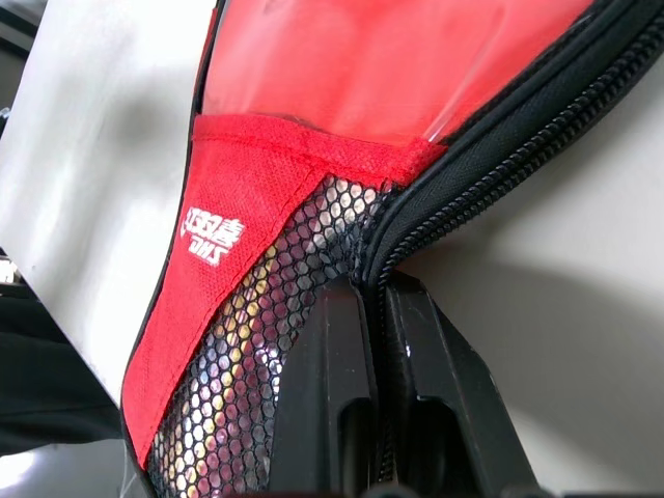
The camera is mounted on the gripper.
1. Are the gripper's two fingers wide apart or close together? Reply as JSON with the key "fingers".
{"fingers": "close together"}
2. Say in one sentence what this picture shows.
A dark two-fingered gripper is at the zippered edge of a red and black pouch with a mesh section, on a pale surface.
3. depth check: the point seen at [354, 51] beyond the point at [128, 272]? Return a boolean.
False
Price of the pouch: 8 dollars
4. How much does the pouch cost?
The pouch costs 8 dollars.
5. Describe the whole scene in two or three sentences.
A red pouch with black trim, a black zipper and a black mesh section lies on a whitish surface, with white lettering on its red fabric. Two dark gripper fingers reach in from the bottom and meet around the zippered edge. Past the edge of the surface on the left, there is something black and a grey area with a bright reflection.
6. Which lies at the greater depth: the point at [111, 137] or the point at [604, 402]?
point at [111, 137]
